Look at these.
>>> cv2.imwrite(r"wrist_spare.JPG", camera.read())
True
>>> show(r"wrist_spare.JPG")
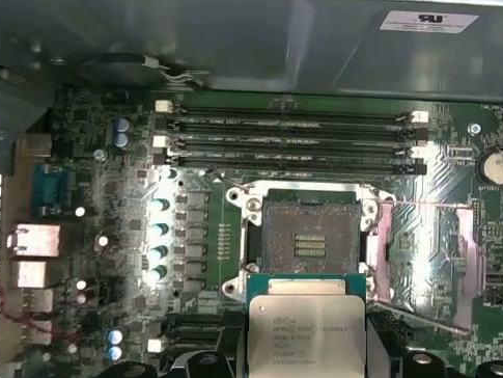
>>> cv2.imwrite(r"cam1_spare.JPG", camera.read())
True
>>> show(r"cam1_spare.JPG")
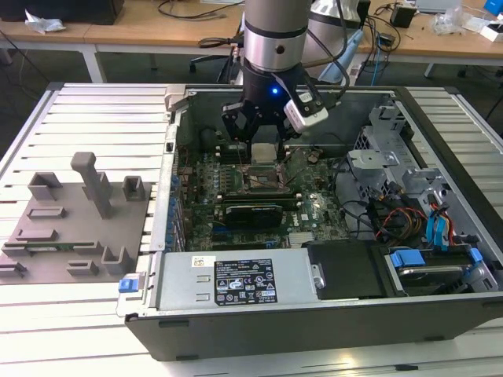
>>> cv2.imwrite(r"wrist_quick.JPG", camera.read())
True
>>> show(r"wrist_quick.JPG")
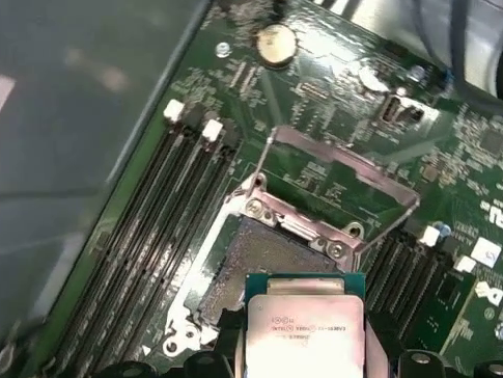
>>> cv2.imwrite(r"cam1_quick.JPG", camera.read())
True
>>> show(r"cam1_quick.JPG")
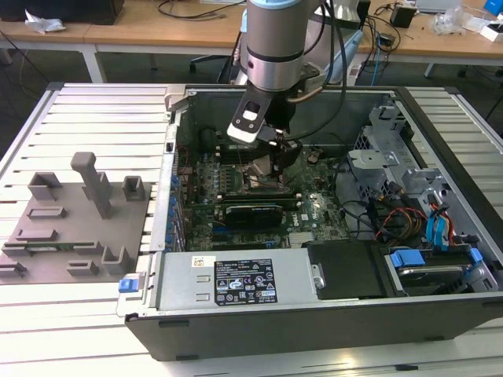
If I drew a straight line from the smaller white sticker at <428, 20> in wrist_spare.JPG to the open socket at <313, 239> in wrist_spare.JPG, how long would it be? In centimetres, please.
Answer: Somewhere around 14.4 centimeters.
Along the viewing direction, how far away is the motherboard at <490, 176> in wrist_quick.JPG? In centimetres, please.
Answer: About 20.5 centimeters from the camera.
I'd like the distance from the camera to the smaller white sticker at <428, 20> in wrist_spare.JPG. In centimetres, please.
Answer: 13.6 centimeters or so.
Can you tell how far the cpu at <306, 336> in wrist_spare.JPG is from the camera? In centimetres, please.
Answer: The cpu at <306, 336> in wrist_spare.JPG sits about 14.8 centimeters away.
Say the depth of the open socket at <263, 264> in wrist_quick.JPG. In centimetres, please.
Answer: Somewhere near 21.0 centimeters.
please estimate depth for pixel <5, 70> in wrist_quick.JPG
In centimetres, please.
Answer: Its depth is about 10.8 centimeters.
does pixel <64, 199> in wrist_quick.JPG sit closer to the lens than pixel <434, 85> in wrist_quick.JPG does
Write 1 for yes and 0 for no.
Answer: 1
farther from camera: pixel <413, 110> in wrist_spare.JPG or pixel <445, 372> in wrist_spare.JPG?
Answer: Pixel <413, 110> in wrist_spare.JPG is further away.
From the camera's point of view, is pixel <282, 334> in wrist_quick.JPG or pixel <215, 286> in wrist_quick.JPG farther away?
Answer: It would be pixel <215, 286> in wrist_quick.JPG.
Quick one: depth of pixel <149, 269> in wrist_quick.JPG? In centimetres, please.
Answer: 21.4 centimeters, roughly.
